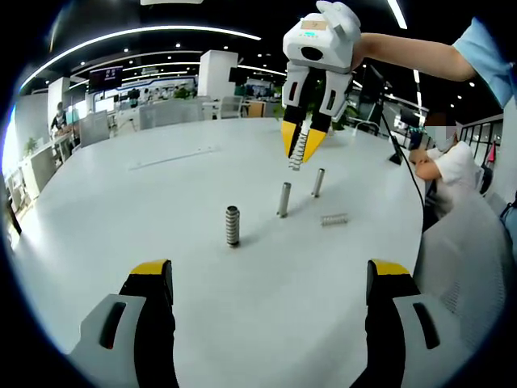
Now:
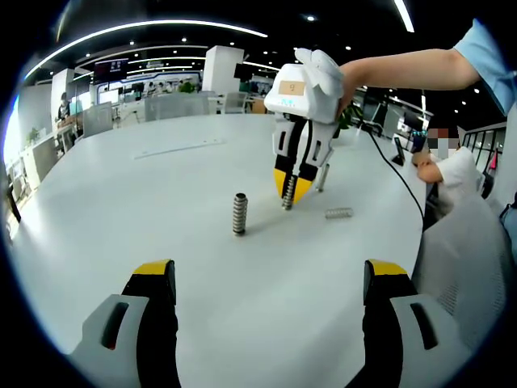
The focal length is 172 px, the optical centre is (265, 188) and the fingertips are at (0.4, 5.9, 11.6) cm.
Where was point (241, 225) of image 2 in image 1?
[234, 237]
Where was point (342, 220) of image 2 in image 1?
[339, 227]
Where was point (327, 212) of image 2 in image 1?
[323, 218]
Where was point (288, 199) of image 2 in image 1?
[283, 207]
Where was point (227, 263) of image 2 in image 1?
[222, 274]
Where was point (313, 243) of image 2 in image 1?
[309, 252]
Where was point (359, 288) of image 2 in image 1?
[360, 292]
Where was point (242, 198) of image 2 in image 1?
[234, 211]
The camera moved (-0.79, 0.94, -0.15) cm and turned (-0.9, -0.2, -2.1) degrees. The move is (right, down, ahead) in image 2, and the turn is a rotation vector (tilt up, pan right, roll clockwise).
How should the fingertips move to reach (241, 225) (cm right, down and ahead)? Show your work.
Same point in image 1: (234, 237)
Lens distortion: small
With the camera's turn undone = (234, 237) rotated by (0.9, 0.2, 2.1) degrees = (233, 233)
Disparity in x = 233 - 241 = -8 px, too small to triangulate
Estimated depth ≈ 20.5 cm
Right of the camera ≈ -3.0 cm
Down from the camera ≈ 4.5 cm
Offset = (right, down, depth) - fingertips = (-3.0, 4.5, 20.5) - (0.4, 5.9, 11.6) = (-3.4, -1.4, 8.9) cm
Between the fingers? no
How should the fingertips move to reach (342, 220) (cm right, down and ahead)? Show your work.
Same point in image 1: (339, 227)
Lens distortion: small
With the camera's turn undone = (339, 227) rotated by (0.9, 0.2, 2.1) degrees = (338, 227)
Disparity in y = 227 - 220 = 7 px, too small to triangulate
Estimated depth ≈ 26.2 cm
Right of the camera ≈ 12.8 cm
Down from the camera ≈ 5.3 cm
Offset = (right, down, depth) - fingertips = (12.8, 5.3, 26.2) - (0.4, 5.9, 11.6) = (12.4, -0.6, 14.6) cm
Between the fingers? no
